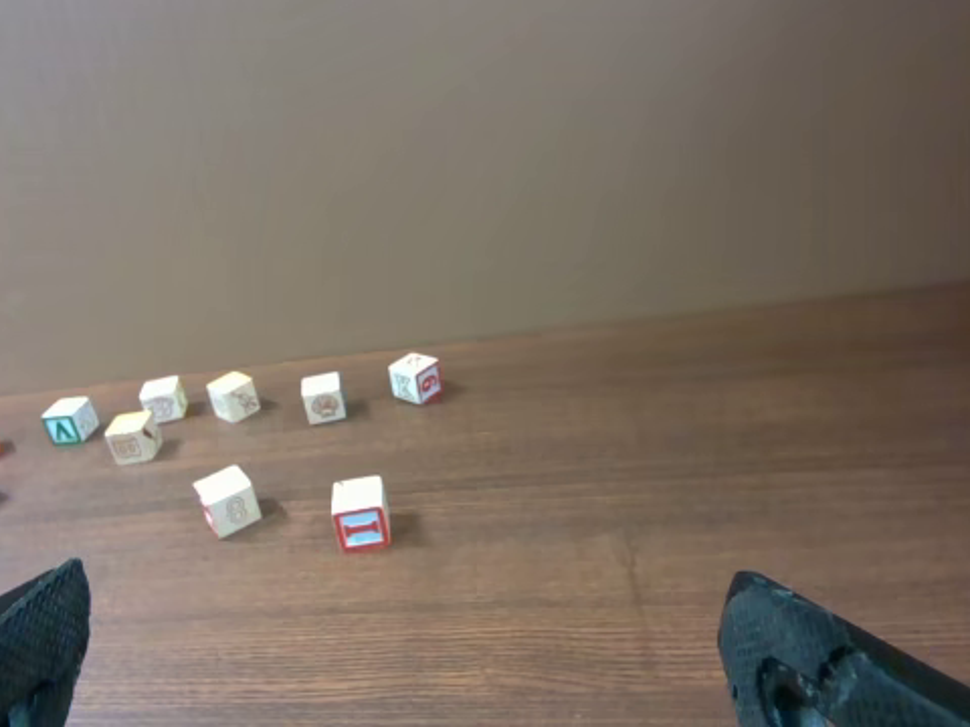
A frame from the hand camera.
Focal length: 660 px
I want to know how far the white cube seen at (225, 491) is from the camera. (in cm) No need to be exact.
about 41 centimetres

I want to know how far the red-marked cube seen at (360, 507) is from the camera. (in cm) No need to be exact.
about 37 centimetres

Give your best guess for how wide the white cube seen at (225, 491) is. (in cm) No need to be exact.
about 3 centimetres

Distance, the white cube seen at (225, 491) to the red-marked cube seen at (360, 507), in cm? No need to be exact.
about 9 centimetres

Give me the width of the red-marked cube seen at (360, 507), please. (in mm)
about 30 millimetres

